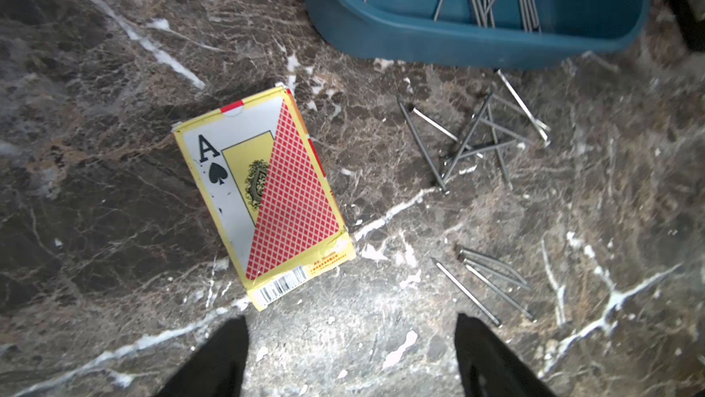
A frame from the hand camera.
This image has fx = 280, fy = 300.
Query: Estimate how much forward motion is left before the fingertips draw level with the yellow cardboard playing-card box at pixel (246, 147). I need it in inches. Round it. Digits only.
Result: 3
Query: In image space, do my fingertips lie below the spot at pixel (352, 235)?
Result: Yes.
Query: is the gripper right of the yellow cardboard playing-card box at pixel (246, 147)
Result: Yes.
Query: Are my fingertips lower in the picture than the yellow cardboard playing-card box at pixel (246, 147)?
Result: Yes.
